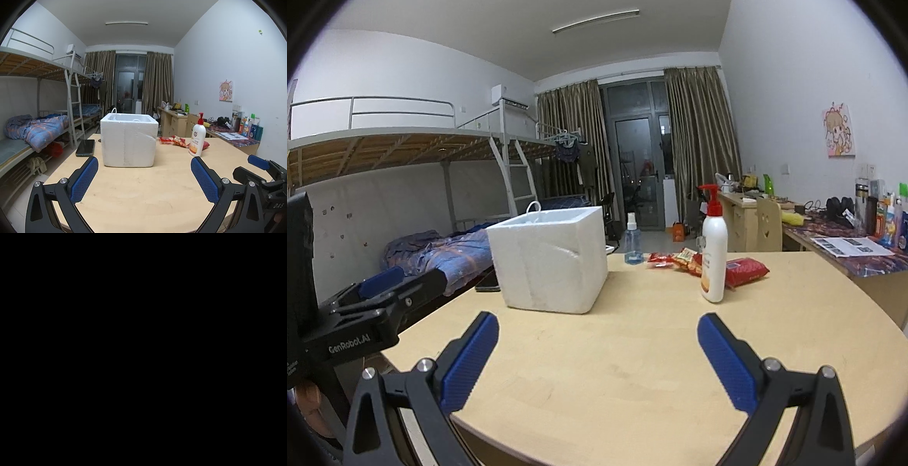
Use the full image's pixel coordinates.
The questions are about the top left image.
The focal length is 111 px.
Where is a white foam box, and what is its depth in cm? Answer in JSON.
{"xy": [128, 139], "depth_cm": 33.2}
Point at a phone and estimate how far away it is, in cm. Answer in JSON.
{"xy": [86, 147], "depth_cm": 43.4}
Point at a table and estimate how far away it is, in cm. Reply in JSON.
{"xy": [143, 193], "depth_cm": 24.5}
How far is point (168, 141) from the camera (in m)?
0.585
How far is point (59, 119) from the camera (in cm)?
120.9
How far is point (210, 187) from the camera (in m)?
0.063
